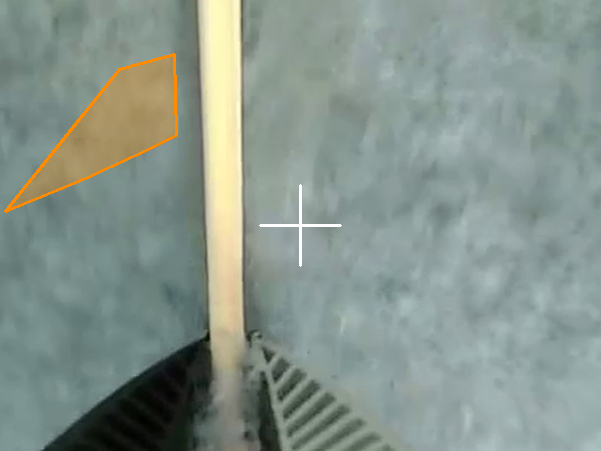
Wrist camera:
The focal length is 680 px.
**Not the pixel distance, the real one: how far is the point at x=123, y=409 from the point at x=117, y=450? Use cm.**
0.9 centimetres.

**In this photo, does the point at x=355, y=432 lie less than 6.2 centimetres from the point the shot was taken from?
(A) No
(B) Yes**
(A) No

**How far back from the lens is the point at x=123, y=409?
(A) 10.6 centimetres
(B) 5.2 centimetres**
(A) 10.6 centimetres

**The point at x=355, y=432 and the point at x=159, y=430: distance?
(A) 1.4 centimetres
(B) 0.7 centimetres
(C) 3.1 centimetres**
(C) 3.1 centimetres

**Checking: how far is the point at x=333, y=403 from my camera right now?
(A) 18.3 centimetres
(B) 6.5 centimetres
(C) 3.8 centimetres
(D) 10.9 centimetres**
(D) 10.9 centimetres

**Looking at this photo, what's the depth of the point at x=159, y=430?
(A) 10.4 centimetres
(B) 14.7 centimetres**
(A) 10.4 centimetres

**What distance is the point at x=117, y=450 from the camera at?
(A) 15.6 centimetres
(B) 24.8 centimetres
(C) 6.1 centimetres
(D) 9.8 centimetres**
(D) 9.8 centimetres

